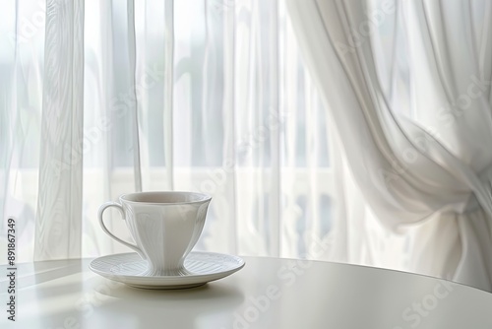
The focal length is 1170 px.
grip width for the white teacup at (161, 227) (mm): 98
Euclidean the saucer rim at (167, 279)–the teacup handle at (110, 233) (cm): 11
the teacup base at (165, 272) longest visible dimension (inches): 2
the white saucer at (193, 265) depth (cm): 118
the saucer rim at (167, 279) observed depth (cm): 109
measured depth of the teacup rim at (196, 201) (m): 1.12
